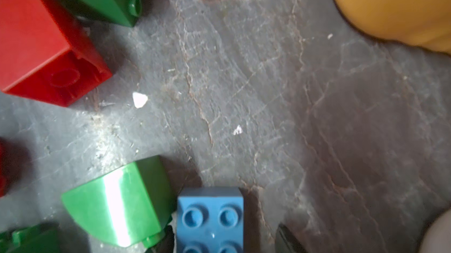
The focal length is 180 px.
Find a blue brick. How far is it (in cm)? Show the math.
Location: (209, 211)
Edges: (176, 228), (243, 228)
Span in the image = 243 - 176 = 67 px
Real span ≈ 3.1 cm
Distance = focal length · real span / span in the image = 180 · 3.1 / 67 = 8.3 cm
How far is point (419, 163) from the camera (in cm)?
11.2
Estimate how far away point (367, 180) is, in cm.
11.0
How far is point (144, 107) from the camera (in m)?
0.105
